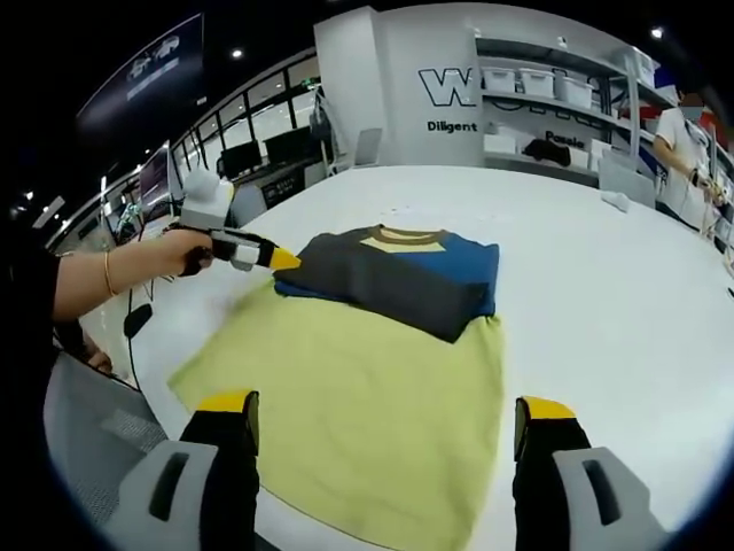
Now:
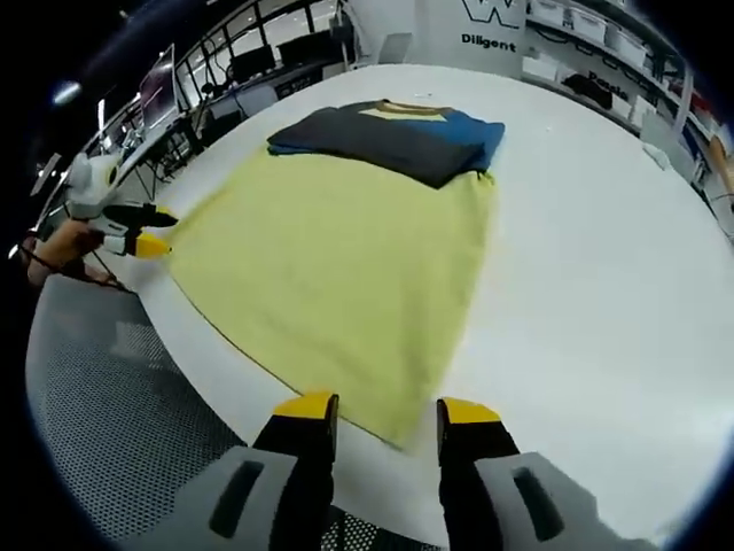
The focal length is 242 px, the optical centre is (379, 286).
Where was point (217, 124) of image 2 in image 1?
hidden
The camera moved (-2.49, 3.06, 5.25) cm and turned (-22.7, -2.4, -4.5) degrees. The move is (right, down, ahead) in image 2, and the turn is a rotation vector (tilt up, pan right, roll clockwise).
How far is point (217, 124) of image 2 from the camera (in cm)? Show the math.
Same point in image 1: hidden, so can't triangulate
Estimated depth ≈ 159.8 cm
